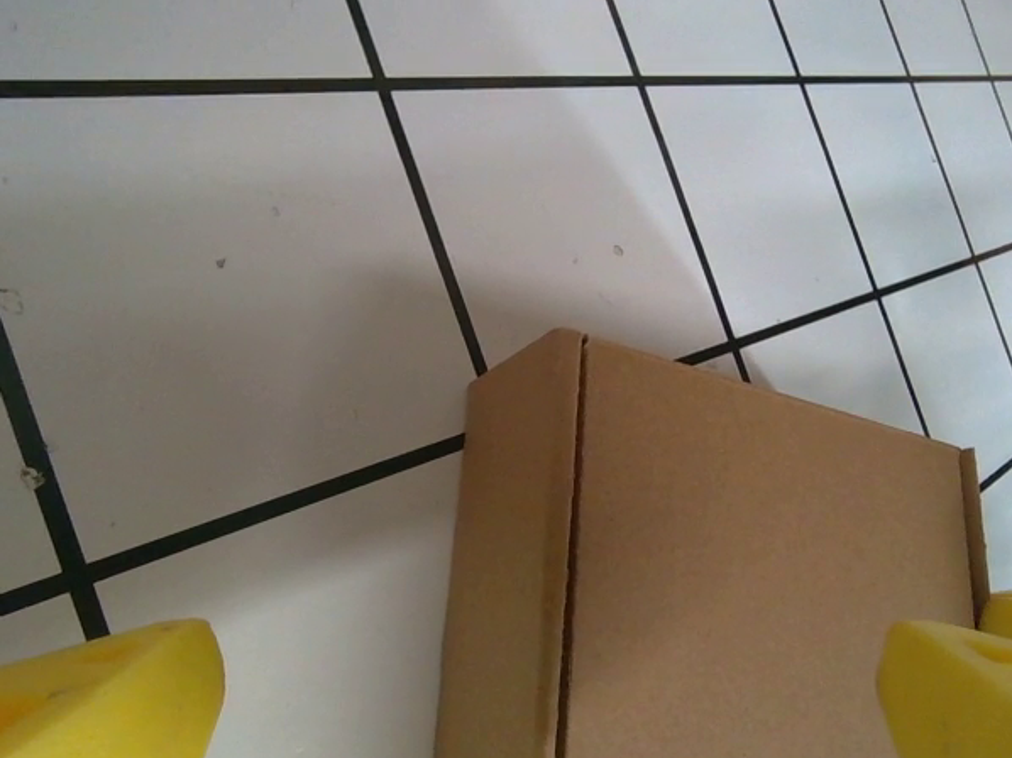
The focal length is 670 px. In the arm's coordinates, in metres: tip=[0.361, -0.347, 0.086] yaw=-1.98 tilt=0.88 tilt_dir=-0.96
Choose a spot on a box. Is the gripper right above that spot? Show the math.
Box: at (694, 549)
Where the gripper would land: (372, 625)
Offset right in the picture ≈ 0.052 m
Offset up in the picture ≈ 0.017 m
Picture right, in the arm's axes = (cos(yaw), sin(yaw)) = (cos(-1.98), sin(-1.98)) = (-0.398, -0.917)
Picture up, in the arm's axes = (-sin(yaw), cos(yaw)) = (0.917, -0.398)
Move = offset right · picture right + offset up · picture up = 0.052 · (-0.398, -0.917) + 0.017 · (0.917, -0.398) = (-0.005, -0.054) m
Goal = tip + move = (0.361, -0.347) + (-0.005, -0.054) = (0.356, -0.401) m
Length of the move = √((-0.005)² + (-0.054)²) = 0.054 m
Lined up (within 0.02 m)? 0.054 ≥ 0.02, so no
